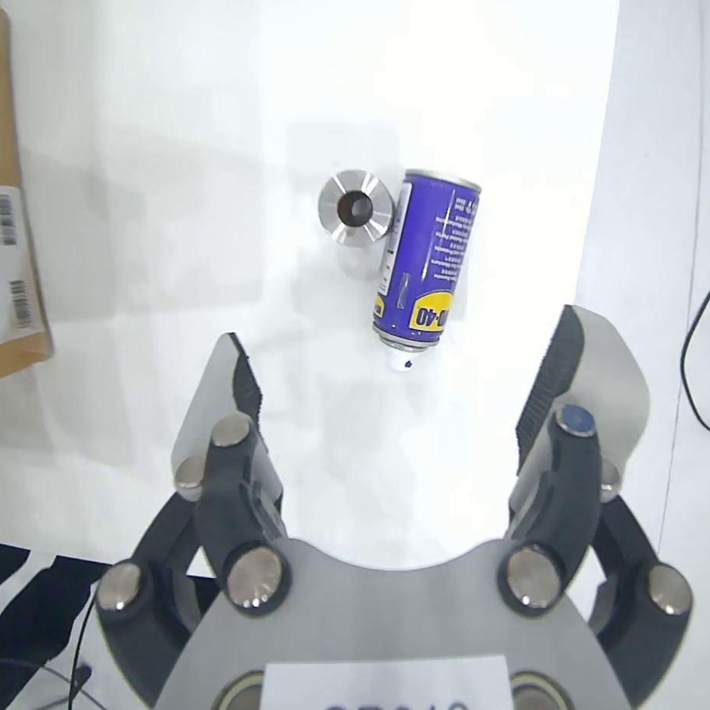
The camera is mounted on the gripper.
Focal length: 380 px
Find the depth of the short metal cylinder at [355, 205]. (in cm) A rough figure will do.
About 19 cm
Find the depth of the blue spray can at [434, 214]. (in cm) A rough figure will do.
About 20 cm
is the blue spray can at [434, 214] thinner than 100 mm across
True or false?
True
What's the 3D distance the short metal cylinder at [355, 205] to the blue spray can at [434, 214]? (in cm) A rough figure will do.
About 4 cm
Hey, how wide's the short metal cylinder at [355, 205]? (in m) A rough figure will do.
About 0.04 m
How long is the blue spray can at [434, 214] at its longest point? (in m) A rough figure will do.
About 0.12 m
